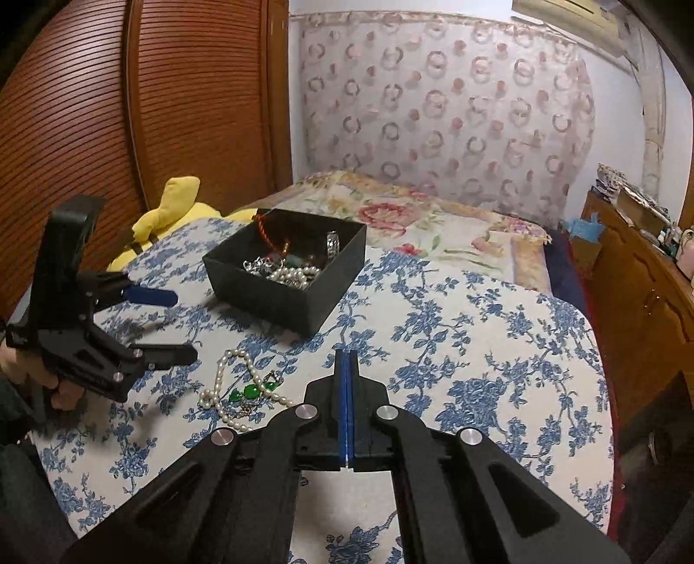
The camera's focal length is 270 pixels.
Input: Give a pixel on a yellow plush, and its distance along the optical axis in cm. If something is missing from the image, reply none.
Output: [173, 209], 59.0 centimetres
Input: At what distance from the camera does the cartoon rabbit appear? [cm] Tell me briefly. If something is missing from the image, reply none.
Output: none
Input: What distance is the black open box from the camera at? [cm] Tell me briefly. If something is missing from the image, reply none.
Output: From the lens, the black open box is about 22.2 centimetres away.
